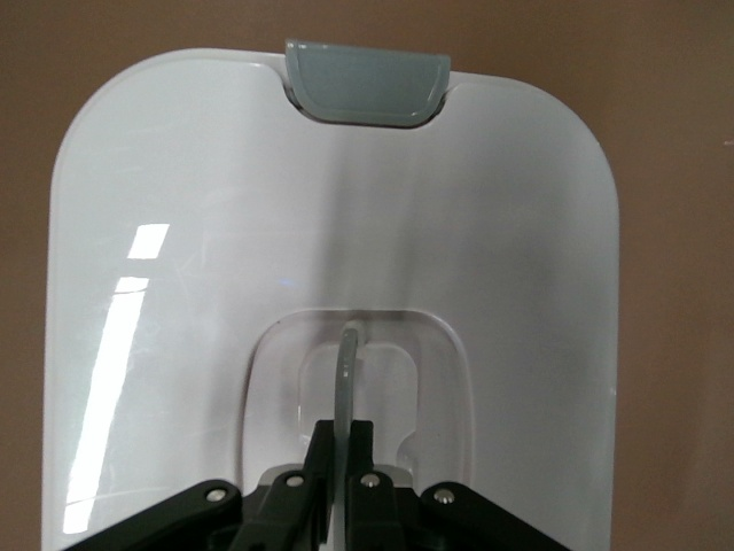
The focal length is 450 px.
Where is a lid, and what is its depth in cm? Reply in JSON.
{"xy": [482, 230], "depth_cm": 19.9}
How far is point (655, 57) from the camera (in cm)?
37.0
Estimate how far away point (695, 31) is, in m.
0.375
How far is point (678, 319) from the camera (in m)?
0.385
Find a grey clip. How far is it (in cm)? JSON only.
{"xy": [366, 85], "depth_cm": 17.9}
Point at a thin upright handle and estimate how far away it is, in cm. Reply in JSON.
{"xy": [344, 367], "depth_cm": 17.6}
